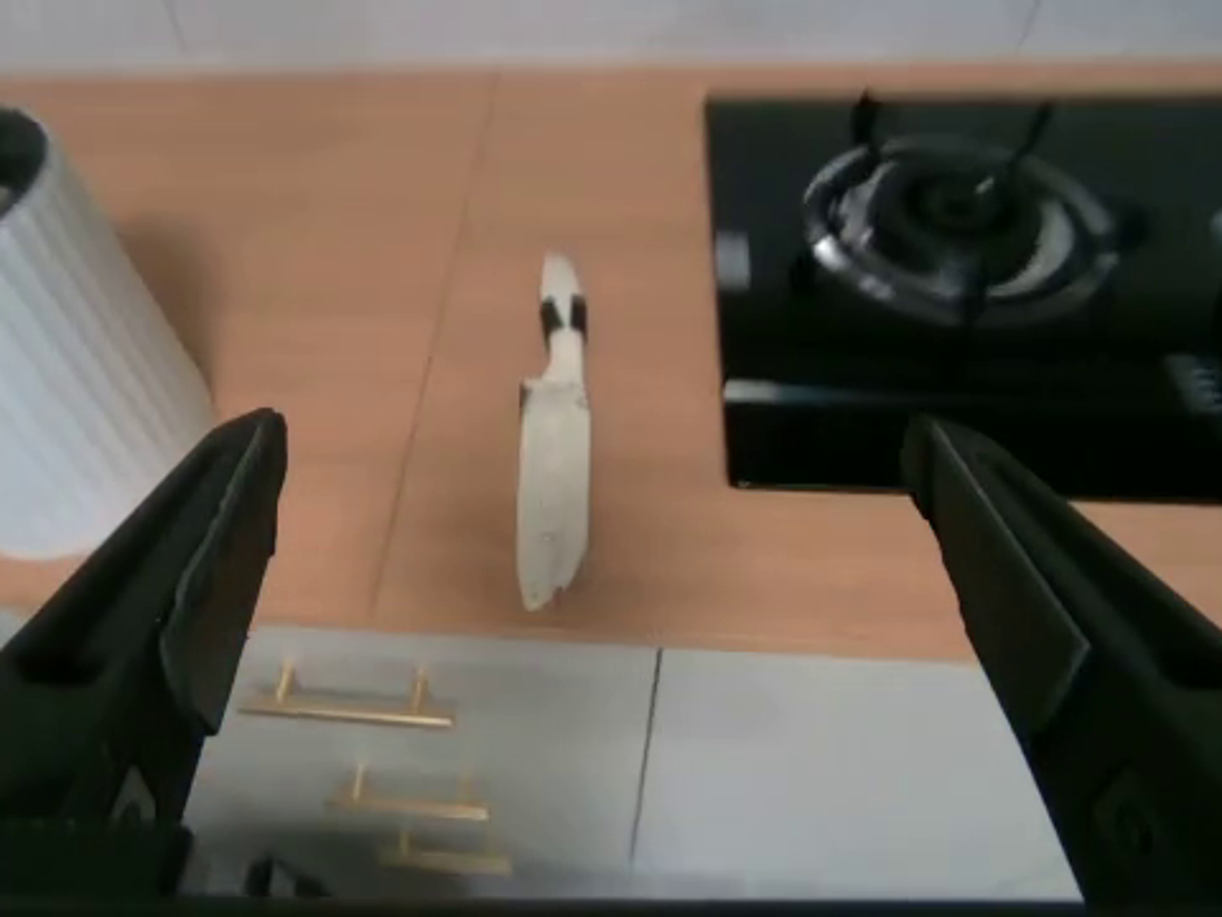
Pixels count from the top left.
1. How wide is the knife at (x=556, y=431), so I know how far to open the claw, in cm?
Approximately 3.9 centimetres
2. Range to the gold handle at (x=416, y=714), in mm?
Approximately 549 millimetres
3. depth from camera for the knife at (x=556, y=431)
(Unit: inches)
Approximately 19.4 inches
